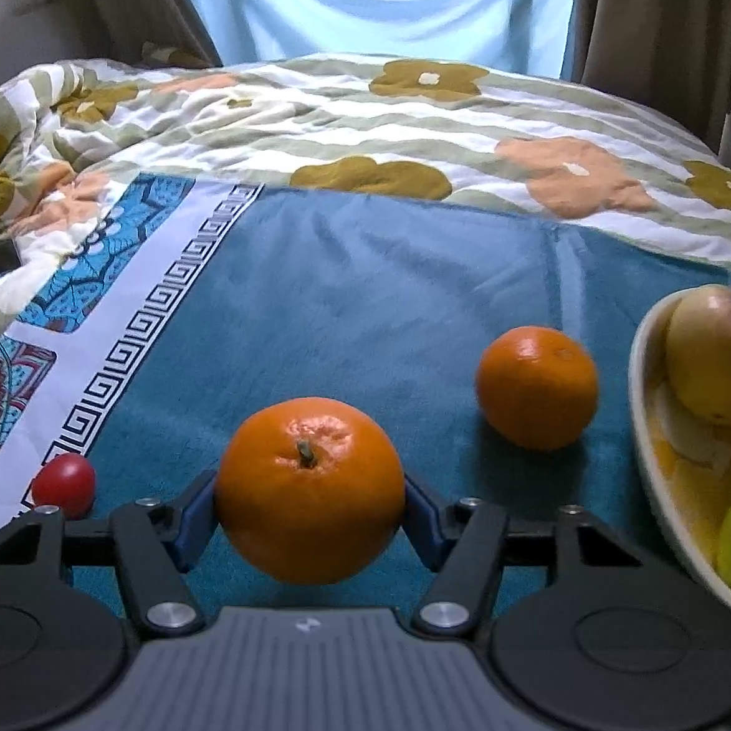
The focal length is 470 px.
<question>What width must the gripper clear to close on the big fruit at (308, 494)? A rough figure will do.</question>
<answer>~2in.</answer>
